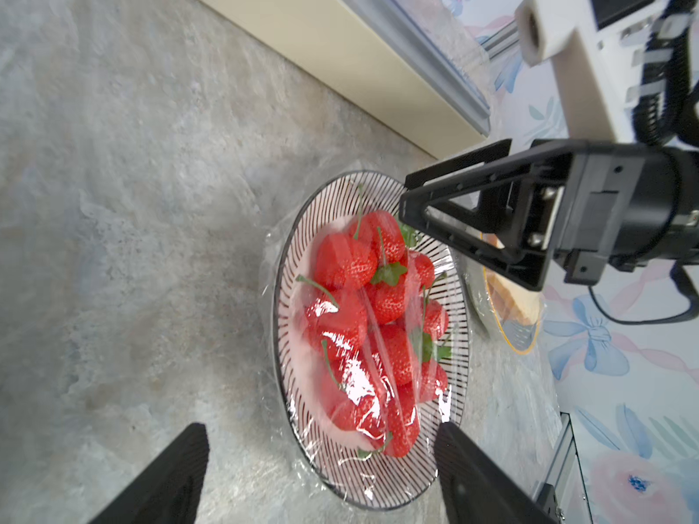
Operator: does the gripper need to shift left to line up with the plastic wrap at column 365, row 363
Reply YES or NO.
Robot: NO
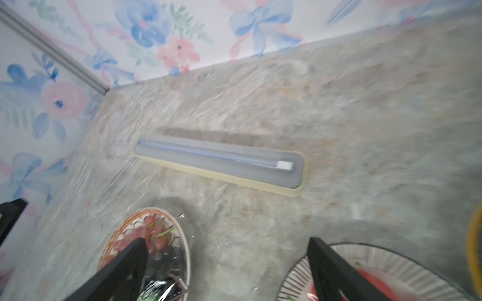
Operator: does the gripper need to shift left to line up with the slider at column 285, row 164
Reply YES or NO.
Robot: NO
